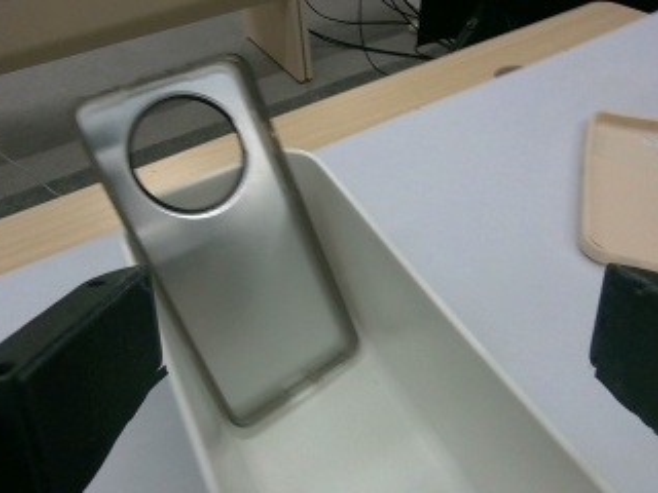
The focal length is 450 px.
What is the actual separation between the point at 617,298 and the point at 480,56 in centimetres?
50.9

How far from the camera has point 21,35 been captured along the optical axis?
1.279 meters

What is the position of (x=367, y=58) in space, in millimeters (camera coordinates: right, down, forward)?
(161, -792, 1871)

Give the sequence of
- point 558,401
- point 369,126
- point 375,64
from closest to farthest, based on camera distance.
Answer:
1. point 558,401
2. point 369,126
3. point 375,64

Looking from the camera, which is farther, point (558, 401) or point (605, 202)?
point (605, 202)

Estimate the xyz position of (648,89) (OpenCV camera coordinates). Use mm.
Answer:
(302, -149, 411)

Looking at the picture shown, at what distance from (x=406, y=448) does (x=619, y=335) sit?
160 mm

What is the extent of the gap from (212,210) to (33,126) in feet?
6.360

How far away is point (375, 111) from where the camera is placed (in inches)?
17.90

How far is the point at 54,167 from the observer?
1561mm

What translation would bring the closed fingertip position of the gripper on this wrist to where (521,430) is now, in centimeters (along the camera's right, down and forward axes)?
(4.9, 5.1, 2.7)

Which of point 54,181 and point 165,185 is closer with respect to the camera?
point 165,185

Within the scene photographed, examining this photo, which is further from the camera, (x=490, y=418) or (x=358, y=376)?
(x=358, y=376)

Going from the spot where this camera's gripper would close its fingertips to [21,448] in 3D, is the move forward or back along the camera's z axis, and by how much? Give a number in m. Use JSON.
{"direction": "back", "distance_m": 0.056}

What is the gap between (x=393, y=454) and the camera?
0.215m

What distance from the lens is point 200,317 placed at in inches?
8.27

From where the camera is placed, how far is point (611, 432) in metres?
0.217

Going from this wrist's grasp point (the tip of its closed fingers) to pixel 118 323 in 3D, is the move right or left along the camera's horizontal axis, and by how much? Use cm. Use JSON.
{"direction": "left", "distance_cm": 4.8}

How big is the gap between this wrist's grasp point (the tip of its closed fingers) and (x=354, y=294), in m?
0.128

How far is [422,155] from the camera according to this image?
1.213 ft

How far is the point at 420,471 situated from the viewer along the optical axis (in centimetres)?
21.0

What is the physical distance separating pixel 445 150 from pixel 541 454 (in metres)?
0.279

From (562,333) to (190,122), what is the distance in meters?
1.648

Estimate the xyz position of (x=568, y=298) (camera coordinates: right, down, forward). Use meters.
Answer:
(0.147, 0.032, 0.269)

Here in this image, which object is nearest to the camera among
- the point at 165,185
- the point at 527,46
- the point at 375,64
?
the point at 165,185

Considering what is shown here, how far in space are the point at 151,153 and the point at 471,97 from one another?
138.3 cm

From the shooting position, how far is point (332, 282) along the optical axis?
0.782 feet
